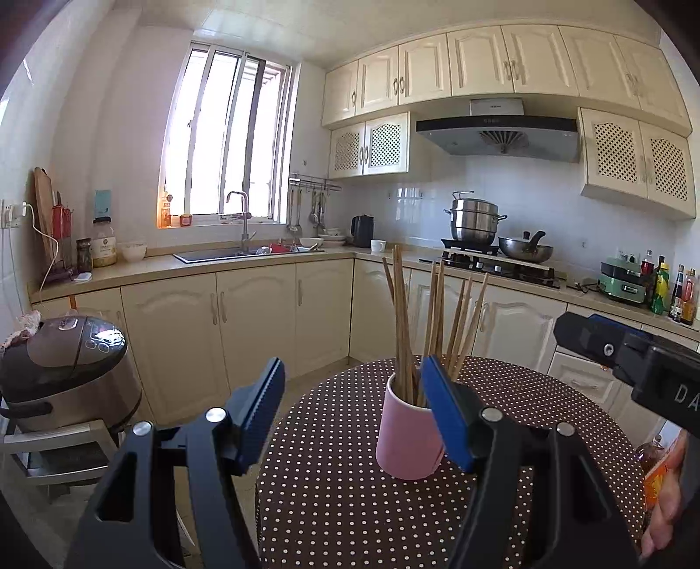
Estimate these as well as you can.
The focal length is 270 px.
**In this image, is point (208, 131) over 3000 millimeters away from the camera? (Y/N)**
N.

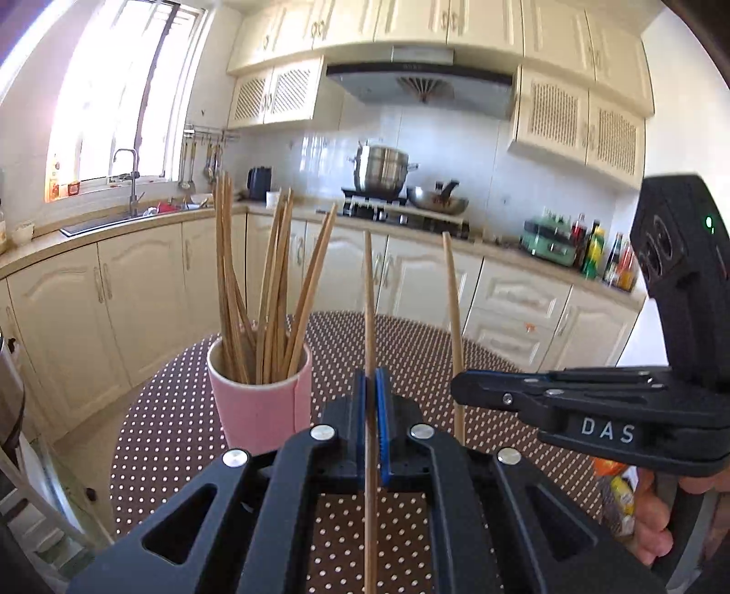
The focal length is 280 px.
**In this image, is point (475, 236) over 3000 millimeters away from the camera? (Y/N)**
N.

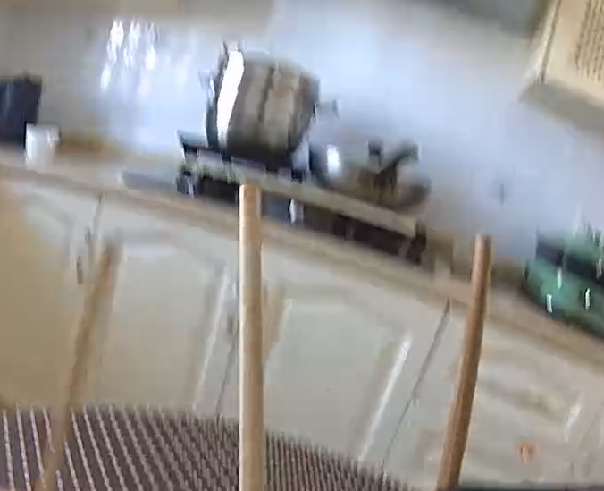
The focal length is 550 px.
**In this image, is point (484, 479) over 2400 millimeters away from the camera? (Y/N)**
N.

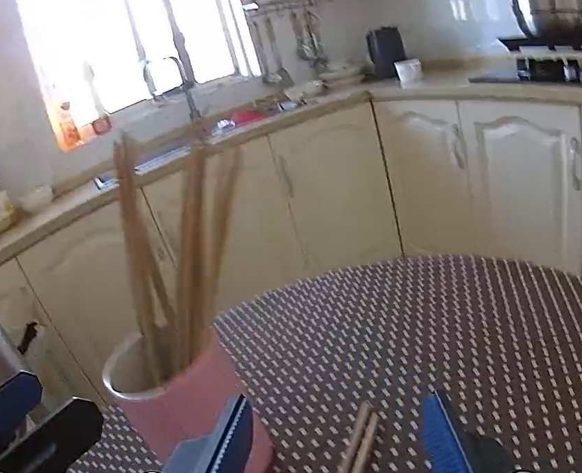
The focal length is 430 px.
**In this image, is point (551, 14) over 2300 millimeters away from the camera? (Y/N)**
N.

